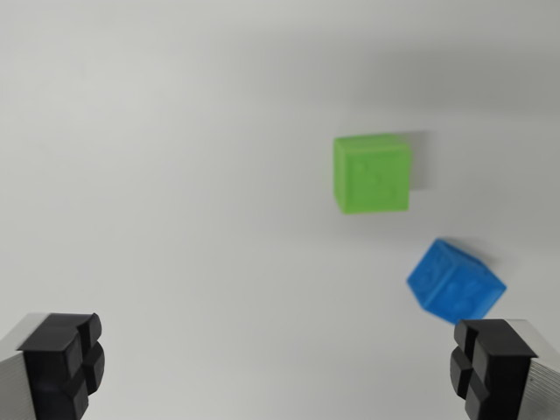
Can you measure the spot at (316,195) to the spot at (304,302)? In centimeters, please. 11.5
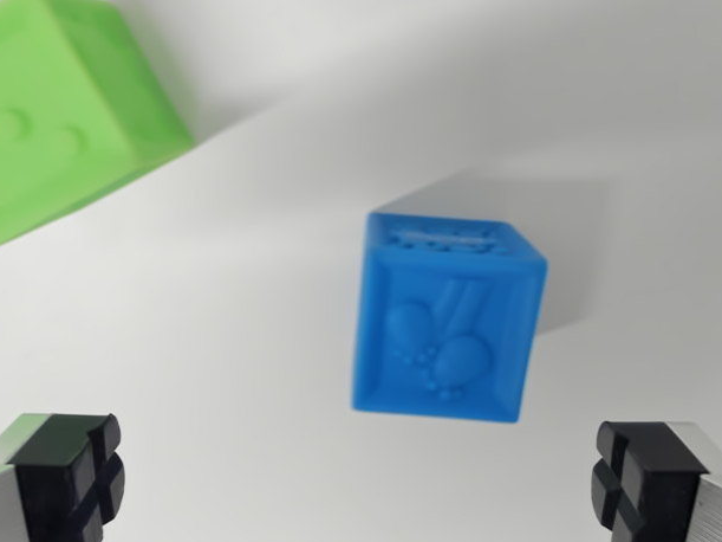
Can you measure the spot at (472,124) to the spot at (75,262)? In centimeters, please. 15.9
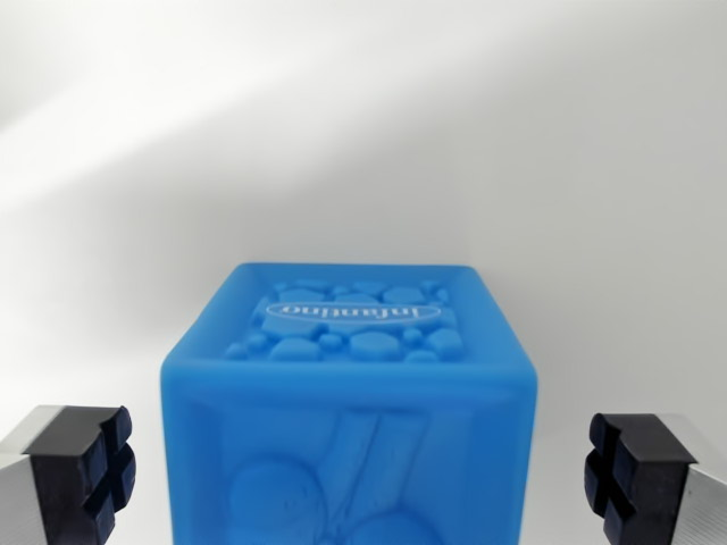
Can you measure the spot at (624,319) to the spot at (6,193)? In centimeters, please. 14.3
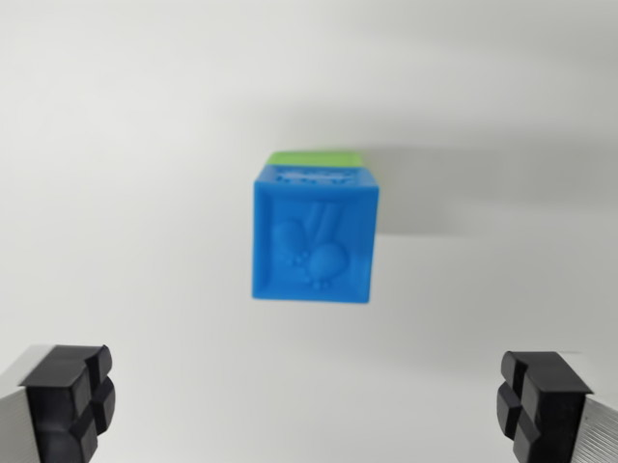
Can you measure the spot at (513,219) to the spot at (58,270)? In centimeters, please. 30.6
